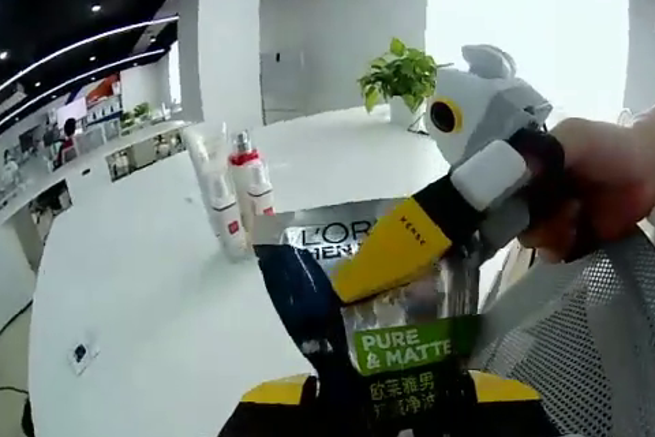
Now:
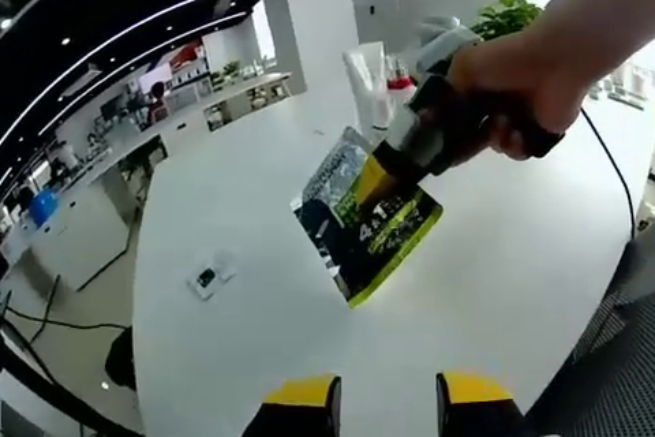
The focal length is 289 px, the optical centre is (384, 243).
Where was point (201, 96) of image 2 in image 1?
[108, 139]
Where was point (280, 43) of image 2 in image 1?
[186, 88]
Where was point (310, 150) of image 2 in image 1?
[176, 221]
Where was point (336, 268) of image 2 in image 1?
moved
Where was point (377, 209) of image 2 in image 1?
moved
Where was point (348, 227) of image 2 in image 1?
moved
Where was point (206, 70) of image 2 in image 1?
[119, 109]
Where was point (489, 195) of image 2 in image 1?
hidden
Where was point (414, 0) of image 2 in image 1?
[319, 49]
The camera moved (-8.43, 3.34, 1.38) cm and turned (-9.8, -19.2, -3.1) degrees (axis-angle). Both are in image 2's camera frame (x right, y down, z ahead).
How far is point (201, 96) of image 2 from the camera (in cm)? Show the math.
In image 1: (108, 139)
Lens distortion: too large to triangulate
Depth ≈ 259.8 cm
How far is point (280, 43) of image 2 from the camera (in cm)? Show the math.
In image 1: (186, 88)
Lens distortion: too large to triangulate
Depth ≈ 230.0 cm
